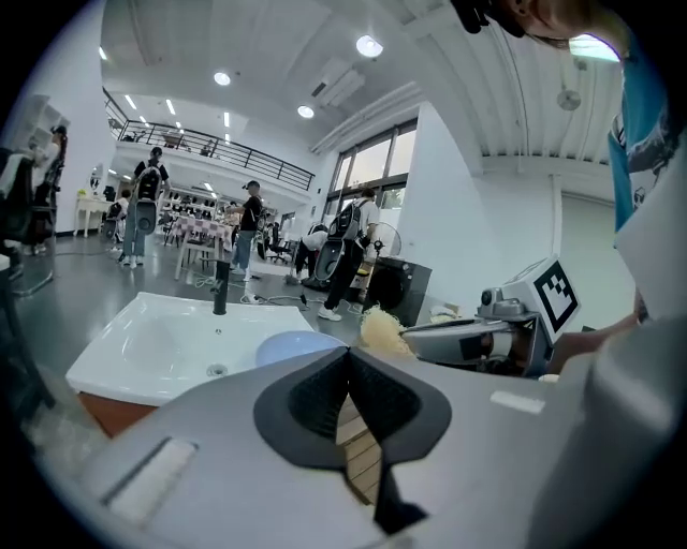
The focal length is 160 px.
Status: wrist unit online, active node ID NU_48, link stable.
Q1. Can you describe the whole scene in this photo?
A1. A fisheye view shows a large indoor room with a white ceiling, tall windows and an upper level behind a railing. In front are a white sink with a dark faucet, a light blue rounded item and dark gripper jaws, with another gripper holding something pale yellow on the right. Several people stand further back, some with gear on their backs.

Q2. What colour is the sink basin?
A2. The sink basin is white.

Q3. I'd like the distance from the camera to the point near (295, 347). [m] Format: JSON
A3. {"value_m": 0.4}

Q4. what's the real distance the point near (295, 347) to the surface at (467, 362)
[m] Format: JSON
A4. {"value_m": 0.4}

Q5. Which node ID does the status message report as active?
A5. The active node ID is NU_48.

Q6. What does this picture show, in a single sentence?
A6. It shows a wide view past a gripper's dark jaws toward a sink, with people working in a big, bright room behind it.

